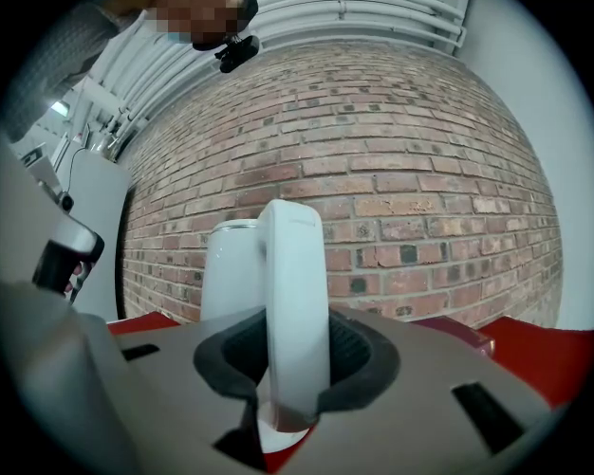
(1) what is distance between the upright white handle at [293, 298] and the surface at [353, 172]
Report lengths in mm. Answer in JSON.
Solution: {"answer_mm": 343}
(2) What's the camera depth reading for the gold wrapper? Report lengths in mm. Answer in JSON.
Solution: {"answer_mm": null}
